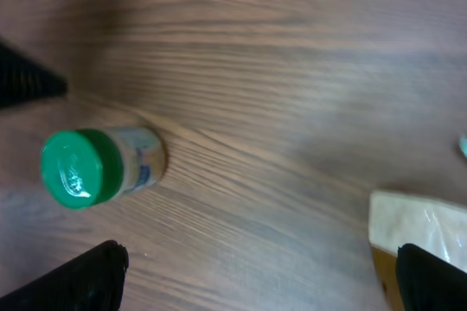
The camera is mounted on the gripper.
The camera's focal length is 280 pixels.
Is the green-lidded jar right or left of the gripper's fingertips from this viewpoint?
left
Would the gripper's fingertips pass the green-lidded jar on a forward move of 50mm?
no
